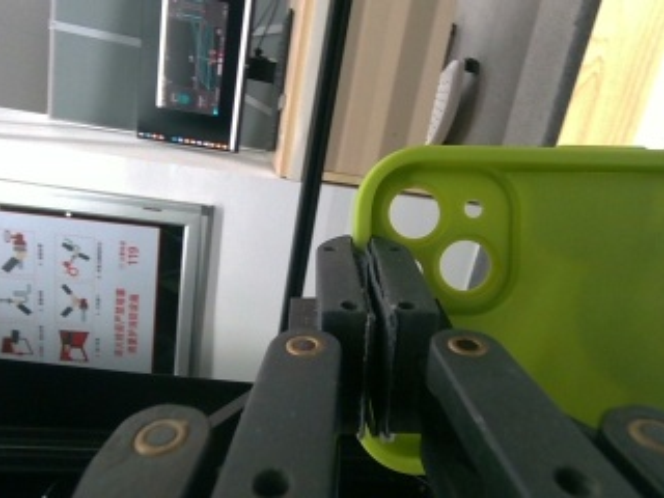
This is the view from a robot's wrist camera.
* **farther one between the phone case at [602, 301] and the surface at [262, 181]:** surface at [262, 181]
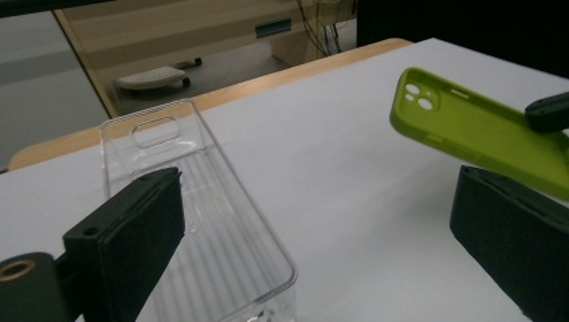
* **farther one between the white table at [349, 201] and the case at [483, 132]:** white table
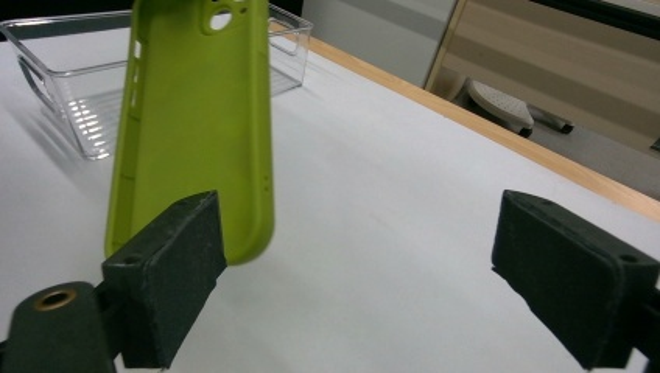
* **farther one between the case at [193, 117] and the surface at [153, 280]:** case at [193, 117]
